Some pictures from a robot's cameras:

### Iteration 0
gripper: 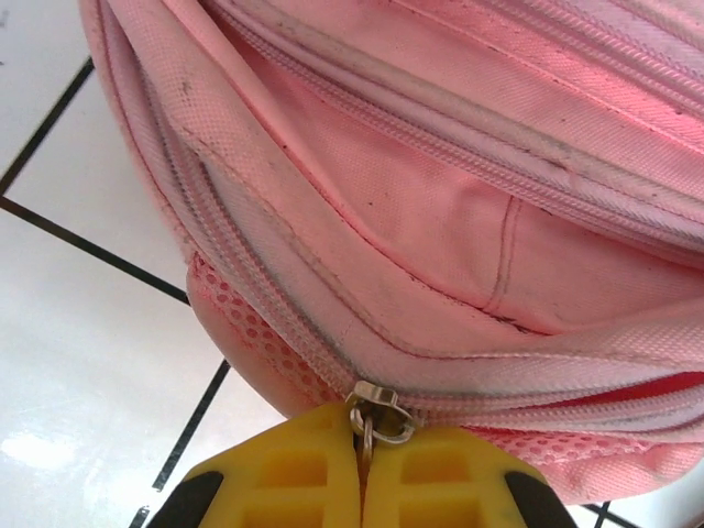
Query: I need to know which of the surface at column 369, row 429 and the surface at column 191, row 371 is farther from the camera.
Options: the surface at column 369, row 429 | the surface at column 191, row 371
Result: the surface at column 191, row 371

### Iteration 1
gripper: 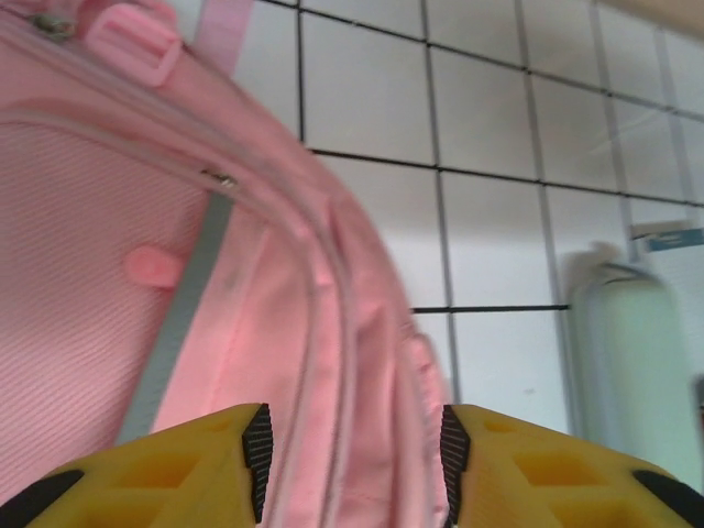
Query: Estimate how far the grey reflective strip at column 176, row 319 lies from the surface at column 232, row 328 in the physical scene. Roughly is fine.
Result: 0.02 m

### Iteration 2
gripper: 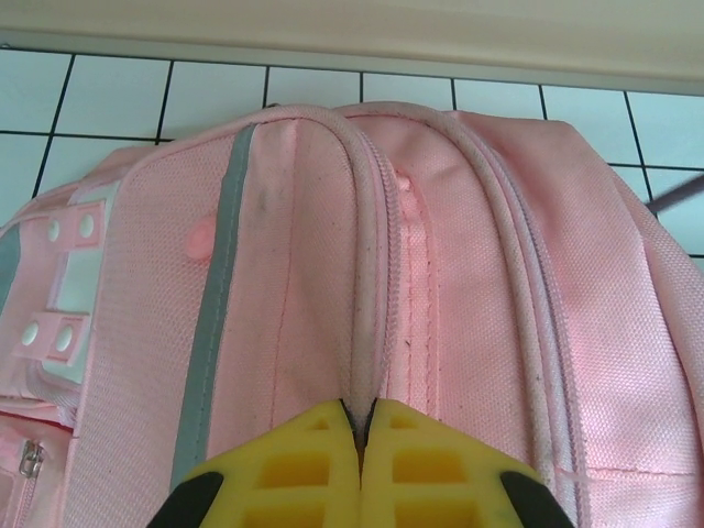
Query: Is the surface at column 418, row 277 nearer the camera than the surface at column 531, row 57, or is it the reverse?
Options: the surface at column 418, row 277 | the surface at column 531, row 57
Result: the surface at column 418, row 277
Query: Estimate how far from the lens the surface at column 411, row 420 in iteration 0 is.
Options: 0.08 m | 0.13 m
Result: 0.08 m
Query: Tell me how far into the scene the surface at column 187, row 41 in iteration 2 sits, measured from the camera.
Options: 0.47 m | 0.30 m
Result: 0.47 m
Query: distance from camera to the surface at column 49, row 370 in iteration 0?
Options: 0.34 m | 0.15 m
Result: 0.15 m
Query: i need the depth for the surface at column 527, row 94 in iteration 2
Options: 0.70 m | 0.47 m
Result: 0.47 m
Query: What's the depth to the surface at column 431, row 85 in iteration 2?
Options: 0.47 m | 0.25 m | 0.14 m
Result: 0.47 m
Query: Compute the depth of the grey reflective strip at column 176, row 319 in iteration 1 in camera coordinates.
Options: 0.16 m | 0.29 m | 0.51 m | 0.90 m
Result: 0.16 m
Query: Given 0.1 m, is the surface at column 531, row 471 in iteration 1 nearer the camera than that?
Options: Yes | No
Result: Yes
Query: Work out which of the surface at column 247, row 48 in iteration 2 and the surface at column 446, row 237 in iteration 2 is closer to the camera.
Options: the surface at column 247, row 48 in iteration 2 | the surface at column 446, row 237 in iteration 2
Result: the surface at column 446, row 237 in iteration 2
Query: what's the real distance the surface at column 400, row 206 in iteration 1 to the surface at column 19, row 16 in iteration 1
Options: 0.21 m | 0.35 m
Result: 0.21 m
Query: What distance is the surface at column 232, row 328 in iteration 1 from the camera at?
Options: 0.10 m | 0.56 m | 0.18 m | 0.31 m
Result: 0.18 m
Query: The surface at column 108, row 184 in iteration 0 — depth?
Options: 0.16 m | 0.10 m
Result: 0.16 m
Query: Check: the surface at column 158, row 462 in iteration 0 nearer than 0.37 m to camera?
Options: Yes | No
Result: Yes
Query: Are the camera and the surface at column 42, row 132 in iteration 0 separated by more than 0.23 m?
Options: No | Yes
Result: No
